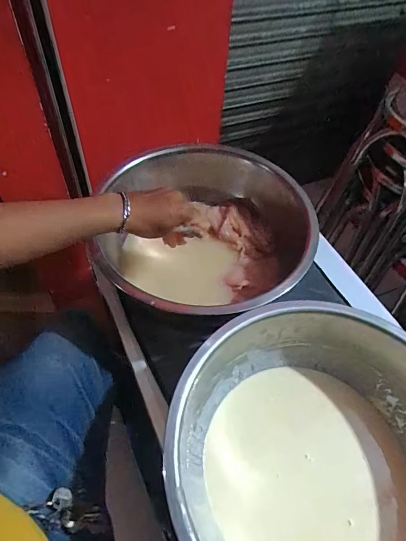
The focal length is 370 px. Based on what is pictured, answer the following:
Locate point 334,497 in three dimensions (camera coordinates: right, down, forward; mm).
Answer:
(167, 290, 474)

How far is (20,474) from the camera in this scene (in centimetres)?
44.1

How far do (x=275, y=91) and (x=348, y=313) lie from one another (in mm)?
1071

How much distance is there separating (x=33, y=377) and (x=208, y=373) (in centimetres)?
25.0

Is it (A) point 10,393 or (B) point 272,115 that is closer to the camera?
(A) point 10,393

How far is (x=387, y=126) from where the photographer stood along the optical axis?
774 mm

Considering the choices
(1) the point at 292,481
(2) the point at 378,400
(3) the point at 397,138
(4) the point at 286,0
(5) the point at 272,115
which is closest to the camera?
(1) the point at 292,481

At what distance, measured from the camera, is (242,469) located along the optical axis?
486 mm

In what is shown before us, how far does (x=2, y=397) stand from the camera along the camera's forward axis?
19.64 inches

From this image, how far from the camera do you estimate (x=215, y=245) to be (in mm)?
732

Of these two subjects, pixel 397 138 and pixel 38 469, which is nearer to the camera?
pixel 38 469

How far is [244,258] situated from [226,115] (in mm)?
769

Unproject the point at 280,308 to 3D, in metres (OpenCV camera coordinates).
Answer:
(0.104, 0.050, 0.496)

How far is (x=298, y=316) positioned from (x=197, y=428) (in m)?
0.200

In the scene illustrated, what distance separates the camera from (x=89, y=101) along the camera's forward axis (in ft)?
2.458

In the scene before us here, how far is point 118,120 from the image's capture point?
0.750m

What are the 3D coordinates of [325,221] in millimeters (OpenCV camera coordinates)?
(324, -130, 981)

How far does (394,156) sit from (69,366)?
0.767m

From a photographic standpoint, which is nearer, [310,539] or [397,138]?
[310,539]

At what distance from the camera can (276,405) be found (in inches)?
21.04

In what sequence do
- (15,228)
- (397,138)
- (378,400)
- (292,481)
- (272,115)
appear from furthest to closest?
1. (272,115)
2. (397,138)
3. (378,400)
4. (292,481)
5. (15,228)

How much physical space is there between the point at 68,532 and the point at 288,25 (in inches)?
50.46

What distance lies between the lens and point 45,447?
0.472 m
